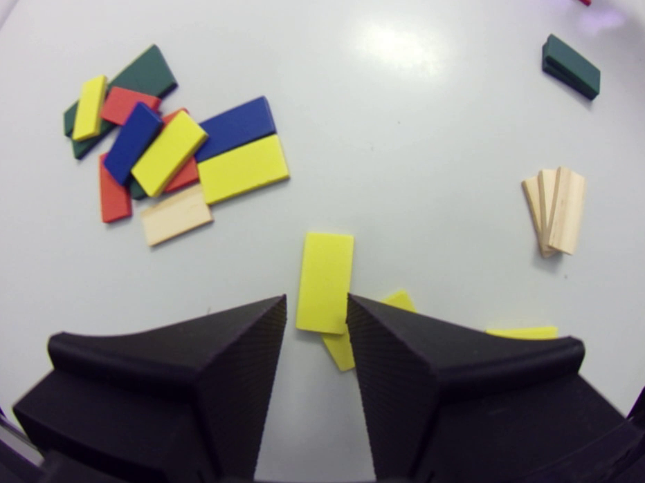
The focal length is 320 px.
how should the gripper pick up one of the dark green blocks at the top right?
Close gently across its narrow sides and lift slowly, since the two green blocks are stacked and the other could shift.

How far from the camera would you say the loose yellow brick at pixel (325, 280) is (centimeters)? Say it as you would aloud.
thirteen centimetres

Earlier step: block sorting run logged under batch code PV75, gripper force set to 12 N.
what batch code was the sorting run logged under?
PV75

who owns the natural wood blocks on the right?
I can't tell who owns them from a photo.

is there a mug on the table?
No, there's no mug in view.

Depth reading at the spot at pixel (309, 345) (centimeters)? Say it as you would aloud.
fourteen centimetres

